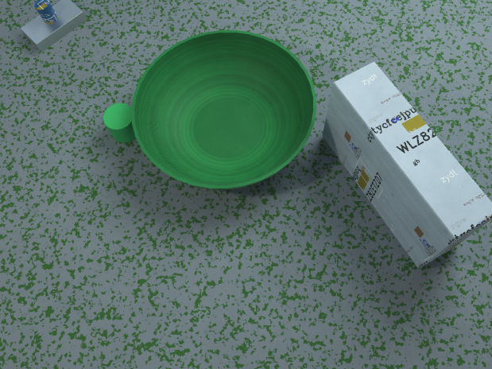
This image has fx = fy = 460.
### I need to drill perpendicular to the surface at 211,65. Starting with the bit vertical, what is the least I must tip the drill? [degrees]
~44°

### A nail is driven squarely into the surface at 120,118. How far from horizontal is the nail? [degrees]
~90°

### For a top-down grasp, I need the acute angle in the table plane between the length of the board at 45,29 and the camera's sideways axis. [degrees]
~44°

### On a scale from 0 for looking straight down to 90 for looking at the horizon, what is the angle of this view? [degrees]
~24°

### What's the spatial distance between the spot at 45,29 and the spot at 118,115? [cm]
~16.0 cm

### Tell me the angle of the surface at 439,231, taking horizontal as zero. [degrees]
~90°

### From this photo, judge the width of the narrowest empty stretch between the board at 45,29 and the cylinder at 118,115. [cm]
~13.4 cm

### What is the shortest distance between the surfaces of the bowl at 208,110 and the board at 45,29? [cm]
~14.3 cm

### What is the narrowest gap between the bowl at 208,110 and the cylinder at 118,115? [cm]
~1.2 cm

